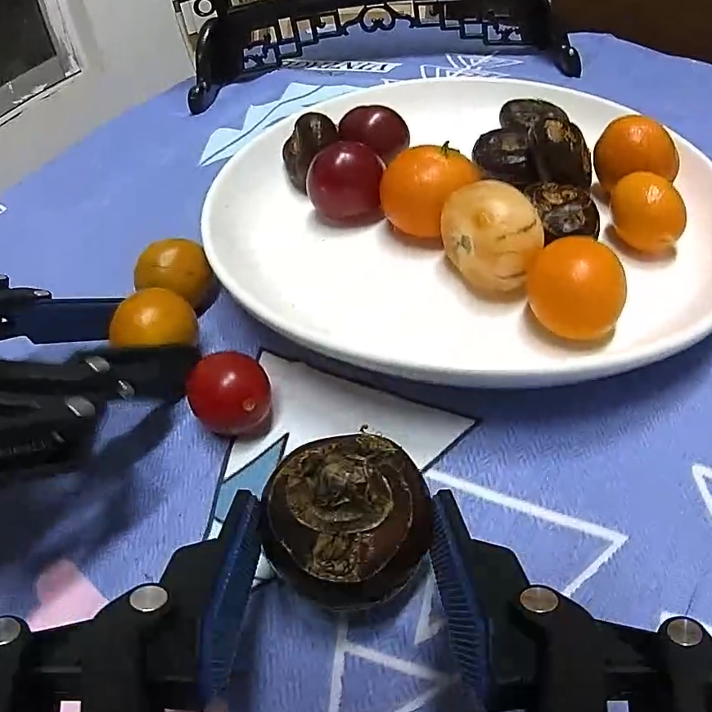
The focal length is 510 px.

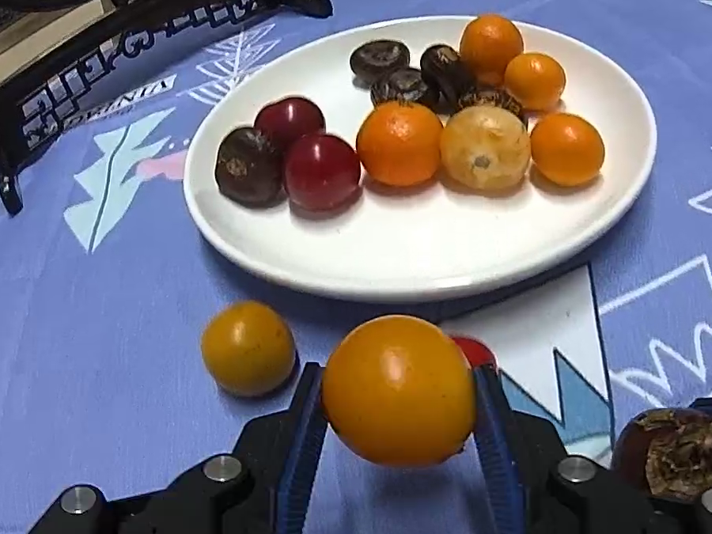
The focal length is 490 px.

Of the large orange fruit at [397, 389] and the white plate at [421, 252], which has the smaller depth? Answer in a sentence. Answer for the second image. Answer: The large orange fruit is closest.
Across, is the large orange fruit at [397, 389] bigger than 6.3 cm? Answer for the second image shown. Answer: no
